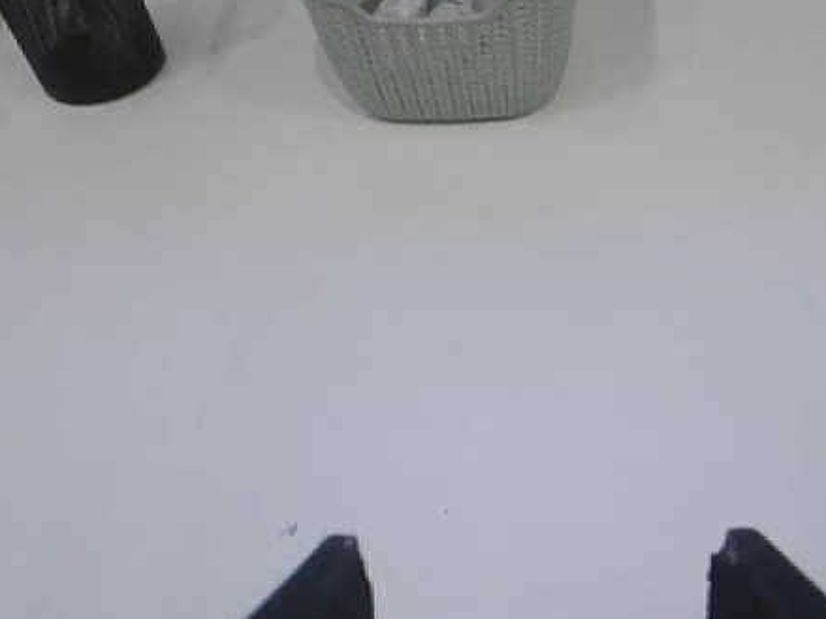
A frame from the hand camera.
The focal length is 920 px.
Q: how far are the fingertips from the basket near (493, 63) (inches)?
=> 17.2 in in a straight line.
